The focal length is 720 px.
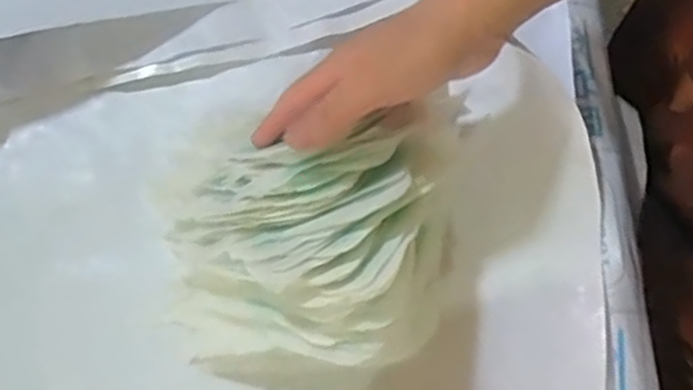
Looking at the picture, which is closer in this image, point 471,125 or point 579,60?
point 579,60

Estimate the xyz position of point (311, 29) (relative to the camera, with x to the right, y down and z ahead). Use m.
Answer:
(-0.026, -0.122, 0.533)

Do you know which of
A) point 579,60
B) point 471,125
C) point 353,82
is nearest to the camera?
point 353,82

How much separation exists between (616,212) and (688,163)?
0.052m

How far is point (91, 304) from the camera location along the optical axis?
48.3 centimetres

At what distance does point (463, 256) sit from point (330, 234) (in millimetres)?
121

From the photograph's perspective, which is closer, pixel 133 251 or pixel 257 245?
pixel 257 245

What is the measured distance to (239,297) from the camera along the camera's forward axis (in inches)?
18.23

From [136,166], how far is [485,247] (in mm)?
253

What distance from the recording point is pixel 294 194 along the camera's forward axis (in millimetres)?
427

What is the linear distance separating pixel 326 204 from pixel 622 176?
0.185 m

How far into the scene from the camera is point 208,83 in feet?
1.748

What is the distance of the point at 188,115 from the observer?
52.5 cm

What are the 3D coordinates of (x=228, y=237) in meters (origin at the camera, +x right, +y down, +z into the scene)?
(-0.074, 0.027, 0.454)

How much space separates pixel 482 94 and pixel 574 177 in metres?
0.091

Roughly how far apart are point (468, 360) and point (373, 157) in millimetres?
156

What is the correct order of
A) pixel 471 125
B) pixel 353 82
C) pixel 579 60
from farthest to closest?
pixel 471 125 > pixel 579 60 > pixel 353 82

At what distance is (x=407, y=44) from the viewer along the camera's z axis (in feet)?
1.257

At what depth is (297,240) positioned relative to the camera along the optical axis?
414 millimetres

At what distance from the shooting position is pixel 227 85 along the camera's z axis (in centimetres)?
53.2

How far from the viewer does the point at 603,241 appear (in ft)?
1.438

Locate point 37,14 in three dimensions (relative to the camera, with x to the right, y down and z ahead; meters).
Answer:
(-0.211, -0.123, 0.491)

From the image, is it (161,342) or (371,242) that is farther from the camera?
(161,342)
